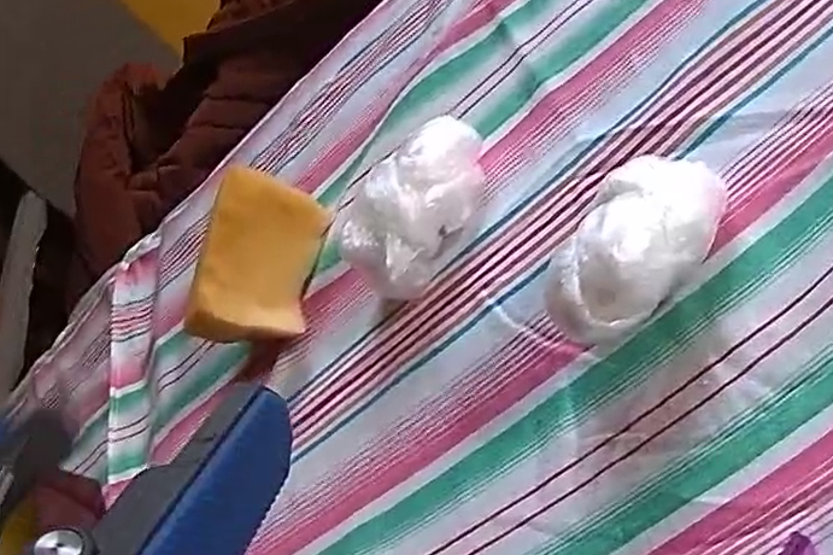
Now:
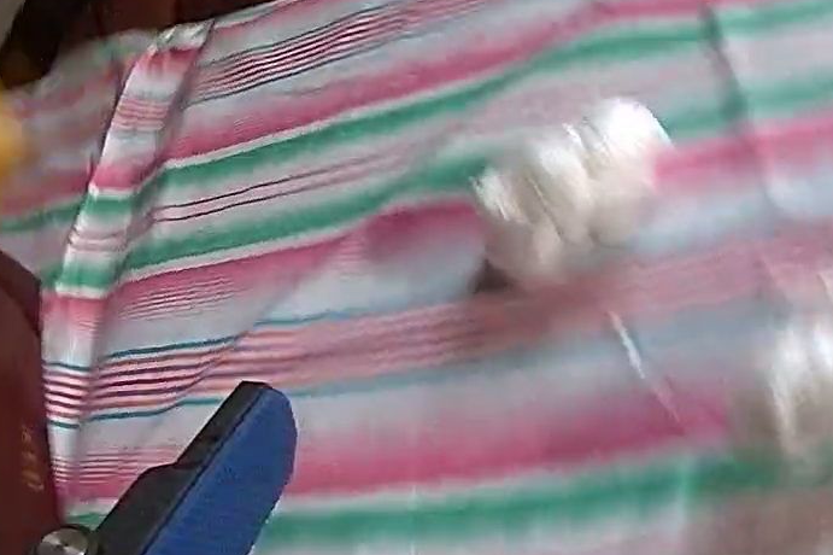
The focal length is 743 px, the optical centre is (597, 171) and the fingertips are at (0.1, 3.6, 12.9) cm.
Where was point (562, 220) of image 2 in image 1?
[403, 232]
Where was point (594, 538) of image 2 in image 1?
[511, 479]
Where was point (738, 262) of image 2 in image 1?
[563, 200]
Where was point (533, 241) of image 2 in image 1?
[387, 260]
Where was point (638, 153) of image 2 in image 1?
[451, 154]
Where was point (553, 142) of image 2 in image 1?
[378, 177]
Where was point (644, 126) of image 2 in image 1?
[451, 130]
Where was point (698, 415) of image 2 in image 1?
[562, 336]
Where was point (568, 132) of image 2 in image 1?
[388, 164]
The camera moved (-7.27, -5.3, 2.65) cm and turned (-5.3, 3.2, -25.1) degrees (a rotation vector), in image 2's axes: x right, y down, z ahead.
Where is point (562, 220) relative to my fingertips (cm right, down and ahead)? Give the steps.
Same point in image 1: (403, 232)
Lens distortion: small
Corrected for the turn = (403, 232) rotated by (5.3, -3.2, 25.1) degrees = (366, 67)
Shift in x = 366 − 562 = -196 px
Pixels from centre = 366 − 597 = -231 px
Depth = (focal length × move right − pixels from centre × move ahead) / shift = (743 × (-7.27) − (-231) × 2.65) / (-196) = (-5401.61 − (-612.15)) / (-196) = -4789.46 / (-196) = 24.4 cm
Right of the camera = (x − centre x) × depth / focal length = (562 − 597) × 24.4 / 743 = -1.1 cm
Down from the camera = (y − centre y) × depth / focal length = (220 − 171) × 24.4 / 743 = 1.6 cm
Offset = (right, down, depth) − fingertips = (-1.1, 1.6, 24.4) − (0.1, 3.6, 12.9) = (-1.2, -2.0, 11.5) cm
Would closing now pinch that exact spot? no
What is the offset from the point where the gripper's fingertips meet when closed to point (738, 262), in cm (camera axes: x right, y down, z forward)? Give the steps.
Same point in image 1: (563, 200)
Lens distortion: small
Corrected for the turn = (563, 200) rotated by (5.3, -3.2, 25.1) degrees = (528, 107)
Shift in x = 528 − 738 = -210 px
Pixels from centre = 528 − 597 = -69 px
Depth = (focal length × move right − pixels from centre × move ahead) / shift = (743 × (-7.27) − (-69) × 2.65) / (-210) = (-5401.61 − (-182.85)) / (-210) = -5218.76 / (-210) = 24.9 cm
Right of the camera = (x − centre x) × depth / focal length = (738 − 597) × 24.9 / 743 = 4.7 cm
Down from the camera = (y − centre y) × depth / focal length = (262 − 171) × 24.9 / 743 = 3.0 cm
Offset = (right, down, depth) − fingertips = (4.7, 3.0, 24.9) − (0.1, 3.6, 12.9) = (4.6, -0.6, 12.0) cm
Would closing now pinch that exact spot? no
